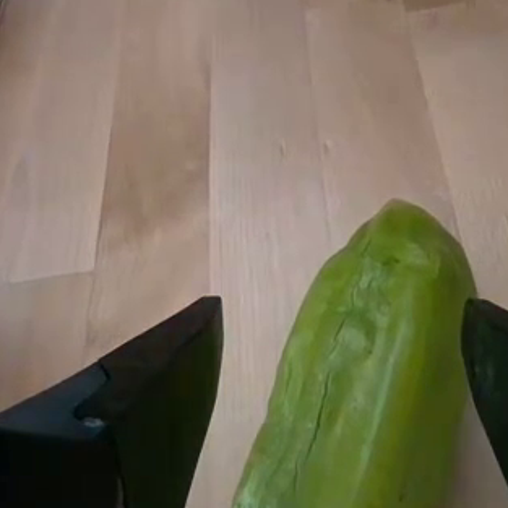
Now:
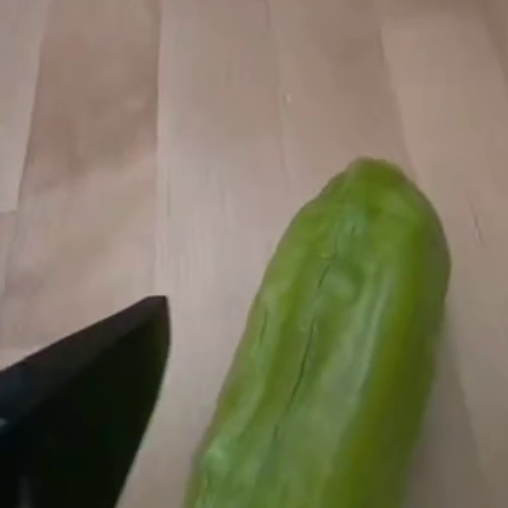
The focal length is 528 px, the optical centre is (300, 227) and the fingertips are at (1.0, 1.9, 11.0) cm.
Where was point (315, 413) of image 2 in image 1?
[328, 462]
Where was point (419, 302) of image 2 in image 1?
[436, 351]
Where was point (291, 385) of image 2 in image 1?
[310, 434]
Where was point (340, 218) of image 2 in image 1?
[357, 272]
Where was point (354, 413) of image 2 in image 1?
[366, 462]
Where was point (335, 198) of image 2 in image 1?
[356, 251]
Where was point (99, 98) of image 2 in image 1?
[160, 161]
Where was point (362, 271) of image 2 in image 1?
[376, 324]
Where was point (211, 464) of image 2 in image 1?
out of view
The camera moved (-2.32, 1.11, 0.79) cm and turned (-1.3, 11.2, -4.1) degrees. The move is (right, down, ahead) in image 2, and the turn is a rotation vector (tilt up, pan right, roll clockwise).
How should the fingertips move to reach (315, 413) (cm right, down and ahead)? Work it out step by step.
Match in image 1: (328, 462)
Lens distortion: small
With the camera's turn undone = (328, 462) rotated by (1.3, -11.2, 4.1) degrees = (208, 448)
Shift in x = 208 − 315 = -107 px
Pixels from centre = 208 − 300 = -92 px
Depth = (focal length × move right − pixels from centre × move ahead) / shift = (528 × (-2.32) − (-92) × 0.79) / (-107) = (-1224.96 − (-72.68)) / (-107) = -1152.28 / (-107) = 10.8 cm
Right of the camera = (x − centre x) × depth / focal length = (315 − 300) × 10.8 / 528 = 0.3 cm
Down from the camera = (y − centre y) × depth / focal length = (413 − 227) × 10.8 / 528 = 3.8 cm
From the fingertips = (right, down, depth) − fingertips = (0.3, 3.8, 10.8) − (1.0, 1.9, 11.0) = (-0.7, 1.9, -0.2) cm
Between the fingers? maybe
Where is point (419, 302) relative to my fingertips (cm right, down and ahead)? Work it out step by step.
Match in image 1: (436, 351)
Lens distortion: small
With the camera's turn undone = (436, 351) rotated by (1.3, -11.2, 4.1) degrees = (321, 341)
Shift in x = 321 − 419 = -98 px
Pixels from centre = 321 − 300 = 21 px
Depth = (focal length × move right − pixels from centre × move ahead) / shift = (528 × (-2.32) − 21 × 0.79) / (-98) = (-1224.96 − 16.59) / (-98) = -1241.55 / (-98) = 12.7 cm
Right of the camera = (x − centre x) × depth / focal length = (419 − 300) × 12.7 / 528 = 2.9 cm
Down from the camera = (y − centre y) × depth / focal length = (302 − 227) × 12.7 / 528 = 1.8 cm
From the fingertips = (right, down, depth) − fingertips = (2.9, 1.8, 12.7) − (1.0, 1.9, 11.0) = (1.9, -0.1, 1.7) cm
Between the fingers? no
